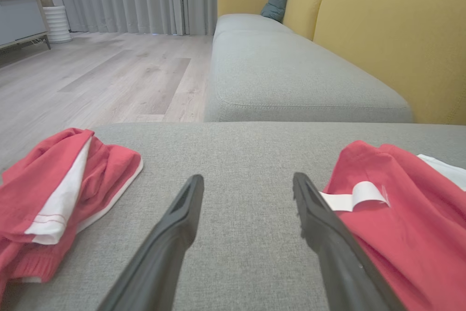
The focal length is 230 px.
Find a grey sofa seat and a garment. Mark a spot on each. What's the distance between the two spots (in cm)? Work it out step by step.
Grey sofa seat: at (249, 276), depth ≈ 17.0 cm
Garment: at (64, 184), depth ≈ 18.0 cm
Difference in the image plane ≈ 16.6 cm
Depth difference = 18.0 - 17.0 = 1.0 cm
Total distance = √(difference in the image plane² + depth difference²) = √(16.6² + 1.0²) = 16.6 cm
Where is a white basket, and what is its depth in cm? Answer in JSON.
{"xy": [58, 35], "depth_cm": 245.5}
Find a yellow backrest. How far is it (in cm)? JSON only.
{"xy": [445, 39], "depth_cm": 55.3}
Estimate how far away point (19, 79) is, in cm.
153.3
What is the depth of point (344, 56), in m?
1.046
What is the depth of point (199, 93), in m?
1.449
